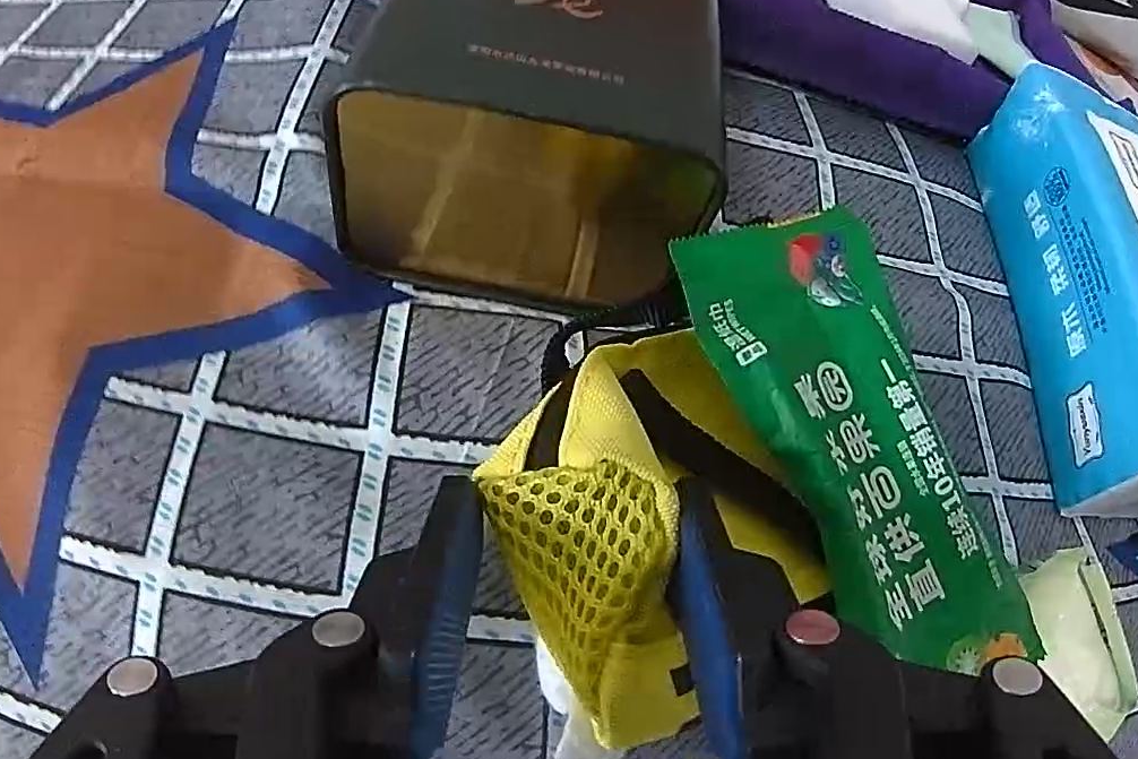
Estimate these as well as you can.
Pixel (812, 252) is 4.0 cm above the bed.
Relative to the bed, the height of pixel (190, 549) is 0.0 cm.
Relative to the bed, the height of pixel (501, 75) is 6.0 cm.
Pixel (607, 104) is 6.0 cm above the bed.
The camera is 14.4 cm above the bed.
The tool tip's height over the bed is 1.7 cm.
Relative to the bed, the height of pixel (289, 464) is 0.0 cm.
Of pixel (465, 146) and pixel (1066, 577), pixel (465, 146) is higher.
